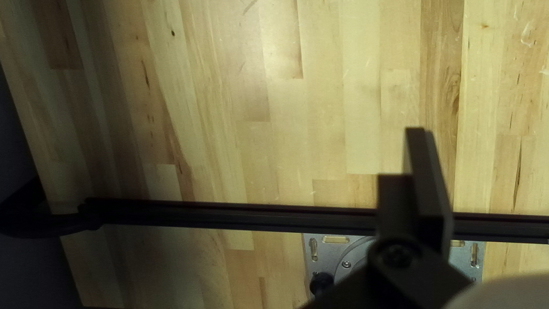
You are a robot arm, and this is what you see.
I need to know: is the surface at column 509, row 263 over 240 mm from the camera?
yes
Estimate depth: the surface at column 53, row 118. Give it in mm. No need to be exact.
604 mm
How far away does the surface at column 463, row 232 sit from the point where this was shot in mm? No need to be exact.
525 mm
